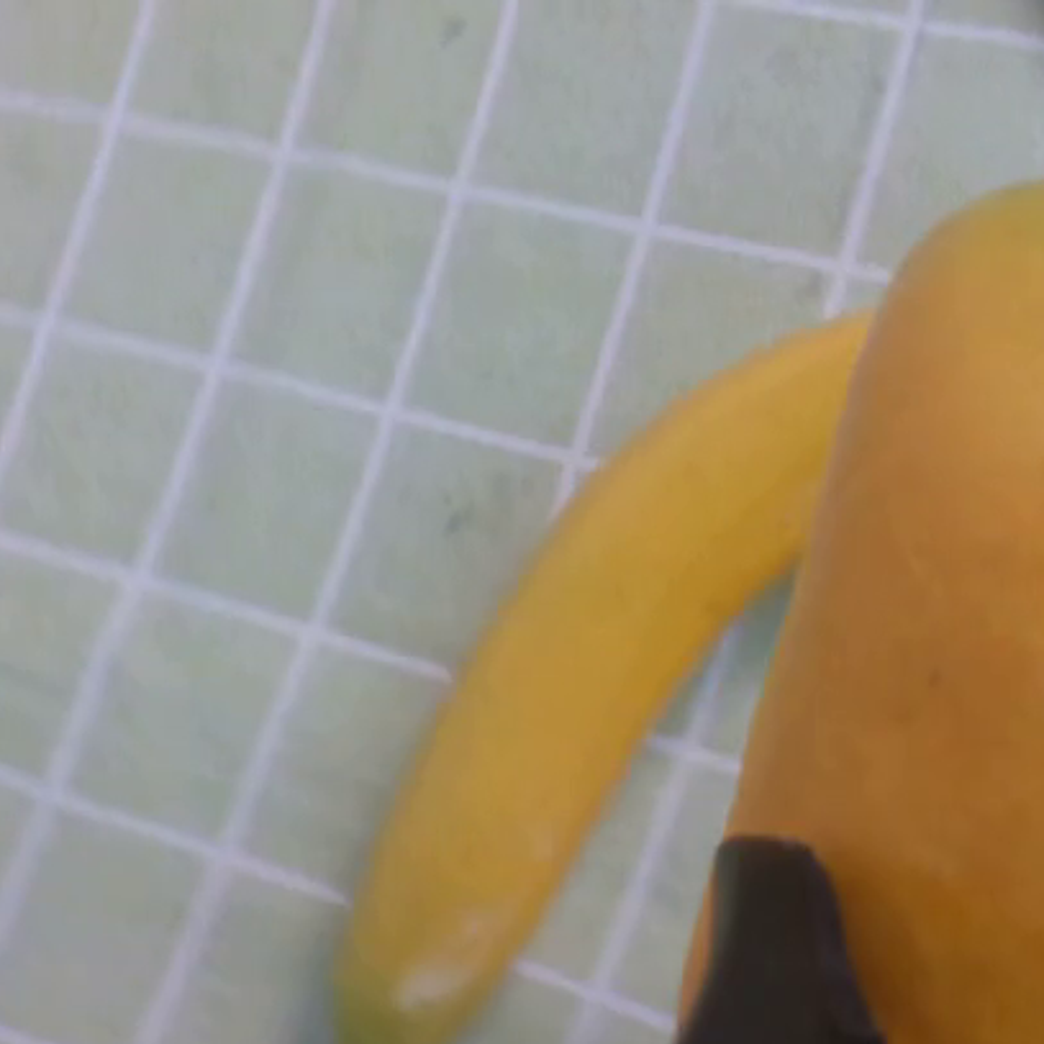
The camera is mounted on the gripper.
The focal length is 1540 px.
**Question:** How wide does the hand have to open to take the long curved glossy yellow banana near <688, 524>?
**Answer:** 3.3 cm

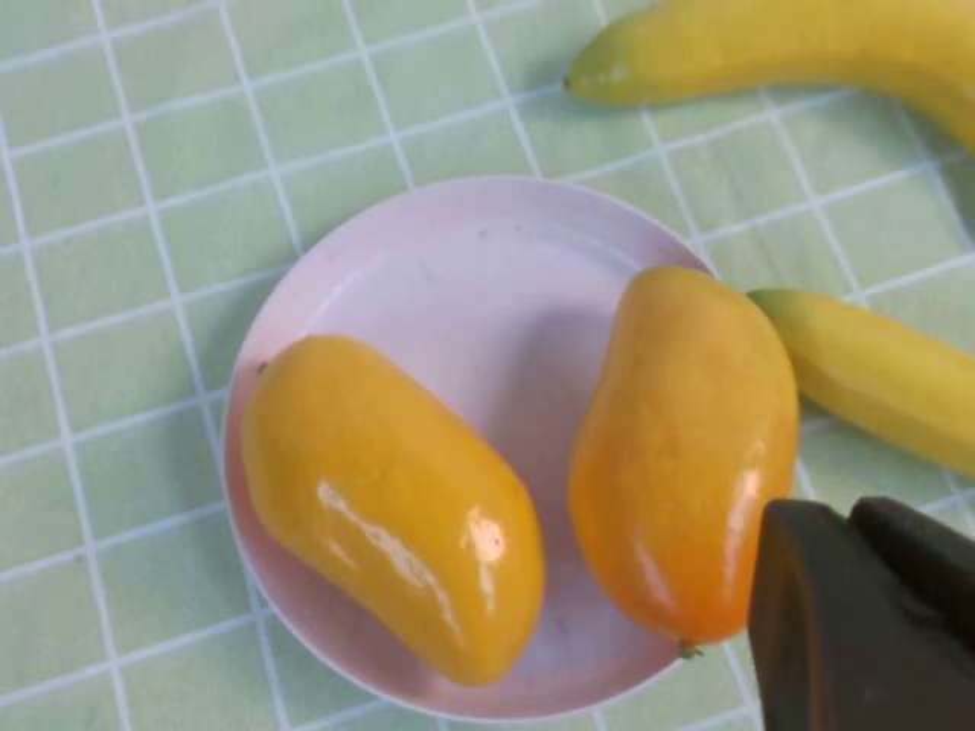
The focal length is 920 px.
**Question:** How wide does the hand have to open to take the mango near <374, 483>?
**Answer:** 6.1 cm

